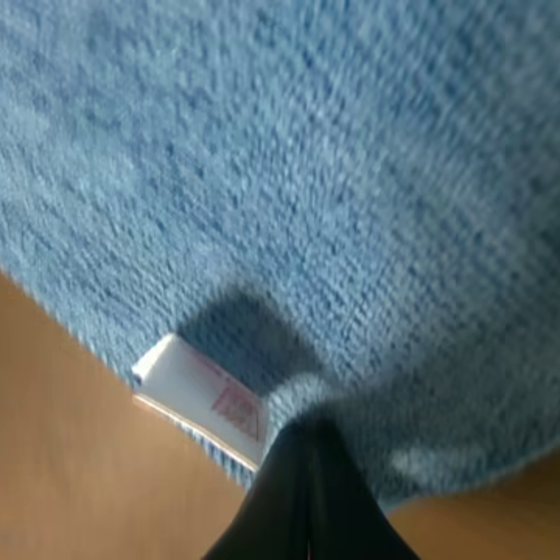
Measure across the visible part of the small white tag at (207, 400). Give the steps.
Actual size ~ 1.2 cm
Endpoints: (188, 426), (227, 374)
Apparent size = sqrt((227 - 188)**2 + (426 - 374)**2) = 65 px
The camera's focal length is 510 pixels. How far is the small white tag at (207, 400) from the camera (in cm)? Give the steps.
Distance = focal length * actual size / apparent size = 510 * 1.2 / 65 = 9.4 cm
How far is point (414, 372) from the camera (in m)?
0.083
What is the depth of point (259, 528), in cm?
5.8
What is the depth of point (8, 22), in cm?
8.3
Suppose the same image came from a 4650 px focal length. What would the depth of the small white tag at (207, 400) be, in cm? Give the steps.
Distance = focal length * actual size / apparent size = 4650 * 1.2 / 65 = 85.8 cm
